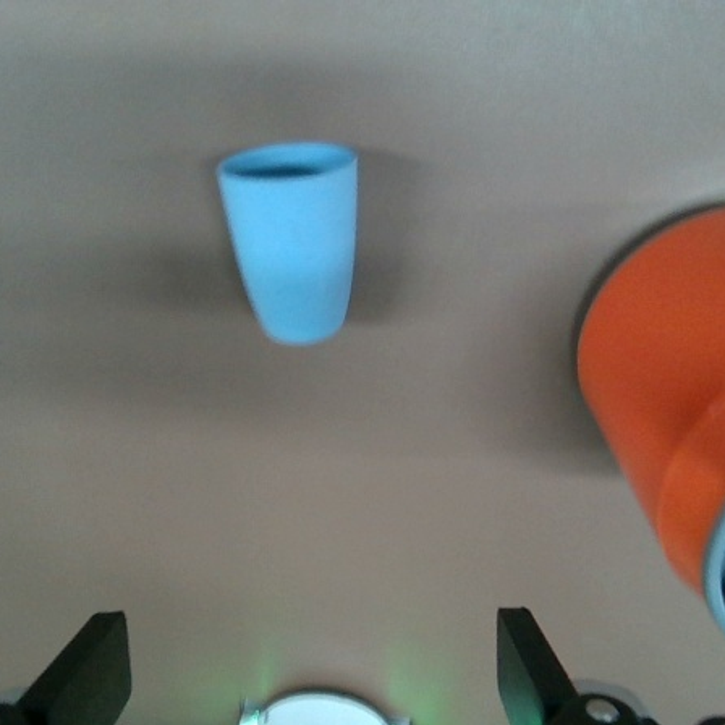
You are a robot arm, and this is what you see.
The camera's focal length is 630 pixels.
To get my fingers lined up with the light-blue cup, which way and how far do I move sideways? Answer in a sentence. The lateral offset of the light-blue cup from the gripper fingertips is 2.2 centimeters left.
Compared with the jaws, is the orange can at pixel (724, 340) on the left or the right? Answer in a sentence. From the hand's current position, the orange can is to the right.
quick one: wrist camera frame, up or down for the fingers to point at the orange can
Answer in a sentence. For the fingers to point right at the orange can, the wrist-cam view says move up.
What vertical jog, in the end effector's frame, puts the fingertips in line with the light-blue cup? Answer in a sentence. In the end effector frame, the vertical misalignment between the approach axis and the light-blue cup is 14.3 centimeters up.
In the approach direction, what's the distance between the fingertips and the orange can? Answer in a sentence. Along where the gripper points, the separation between its tips and the orange can is 12.4 centimeters.
